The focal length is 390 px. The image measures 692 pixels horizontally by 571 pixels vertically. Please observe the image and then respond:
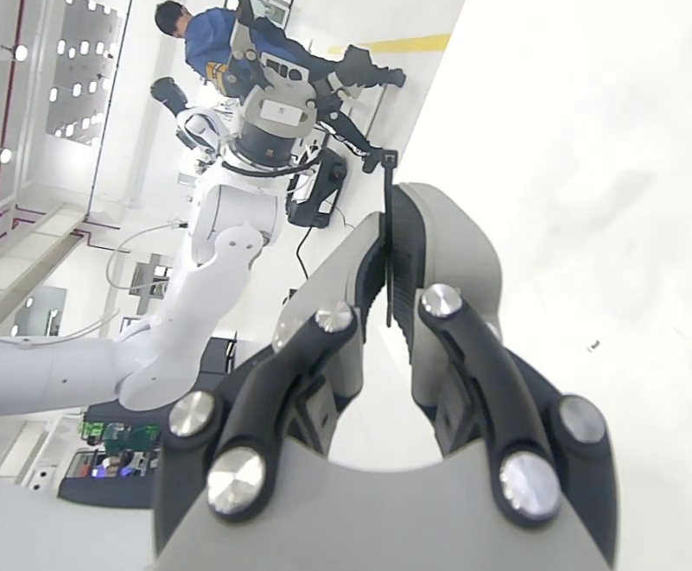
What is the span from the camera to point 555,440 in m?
0.07

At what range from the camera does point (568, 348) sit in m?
0.32

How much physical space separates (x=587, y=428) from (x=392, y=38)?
3.39m

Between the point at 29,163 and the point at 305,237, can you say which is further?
the point at 29,163

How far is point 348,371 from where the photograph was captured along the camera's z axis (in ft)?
0.30

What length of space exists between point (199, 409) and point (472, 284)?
0.06 meters

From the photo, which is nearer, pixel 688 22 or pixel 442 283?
pixel 442 283

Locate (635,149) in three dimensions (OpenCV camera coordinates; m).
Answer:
(0.238, -0.111, 0.275)

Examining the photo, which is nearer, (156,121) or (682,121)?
(682,121)

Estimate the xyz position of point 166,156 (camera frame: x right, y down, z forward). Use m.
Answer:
(-2.930, -2.187, 6.376)

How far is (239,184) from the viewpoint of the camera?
0.43 m

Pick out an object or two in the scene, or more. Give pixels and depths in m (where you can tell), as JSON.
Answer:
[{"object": "thin black zip tie", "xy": [390, 265]}, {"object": "bare tabletop", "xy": [664, 127], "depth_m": 0.255}]

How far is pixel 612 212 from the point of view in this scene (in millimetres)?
289

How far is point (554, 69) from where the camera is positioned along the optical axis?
1.191 ft

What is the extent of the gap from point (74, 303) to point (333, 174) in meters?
5.47

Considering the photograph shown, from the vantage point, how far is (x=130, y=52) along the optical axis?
5740 mm

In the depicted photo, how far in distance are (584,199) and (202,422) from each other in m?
0.35

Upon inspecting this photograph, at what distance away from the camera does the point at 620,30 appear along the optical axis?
0.29 meters
